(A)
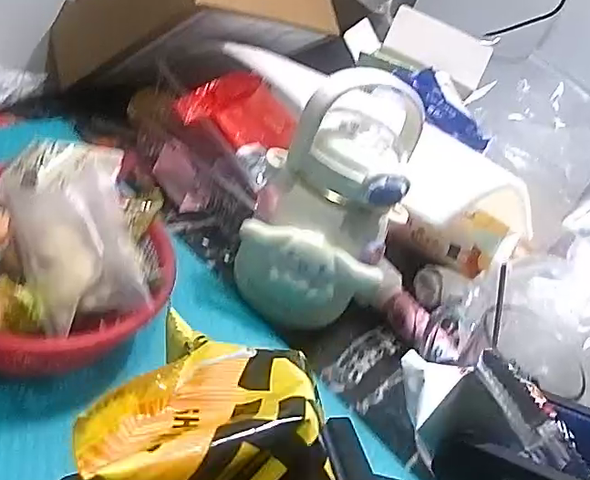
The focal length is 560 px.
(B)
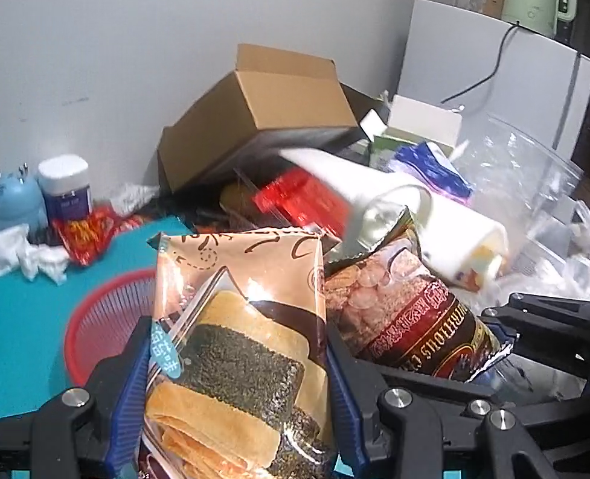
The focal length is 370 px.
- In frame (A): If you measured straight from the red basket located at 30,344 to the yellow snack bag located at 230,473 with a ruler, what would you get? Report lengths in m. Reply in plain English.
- Somewhere around 0.204 m.
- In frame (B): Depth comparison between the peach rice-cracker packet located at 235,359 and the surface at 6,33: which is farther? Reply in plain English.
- It's the surface at 6,33.
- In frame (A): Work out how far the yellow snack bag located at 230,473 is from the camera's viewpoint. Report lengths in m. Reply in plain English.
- Roughly 0.084 m.
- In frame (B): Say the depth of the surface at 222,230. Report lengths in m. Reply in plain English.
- The surface at 222,230 sits about 0.539 m away.
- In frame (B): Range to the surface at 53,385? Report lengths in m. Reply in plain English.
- Roughly 0.272 m.
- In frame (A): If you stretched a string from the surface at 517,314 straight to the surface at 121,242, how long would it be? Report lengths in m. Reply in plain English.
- roughly 0.287 m
